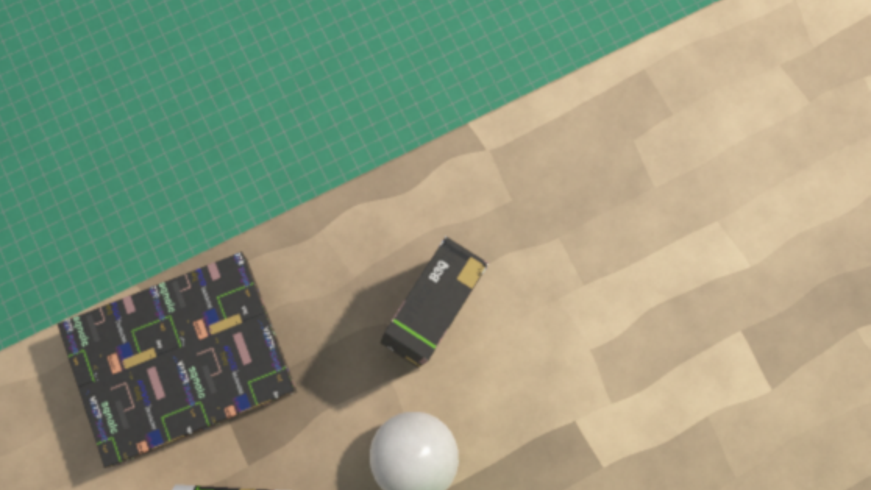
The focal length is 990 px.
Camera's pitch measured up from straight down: 11 degrees
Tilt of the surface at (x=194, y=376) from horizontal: 0 degrees
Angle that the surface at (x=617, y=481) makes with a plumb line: 90 degrees
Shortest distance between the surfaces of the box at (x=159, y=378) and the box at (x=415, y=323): 75mm
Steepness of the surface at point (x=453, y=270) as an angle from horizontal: 0 degrees
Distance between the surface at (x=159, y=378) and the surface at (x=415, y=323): 200mm
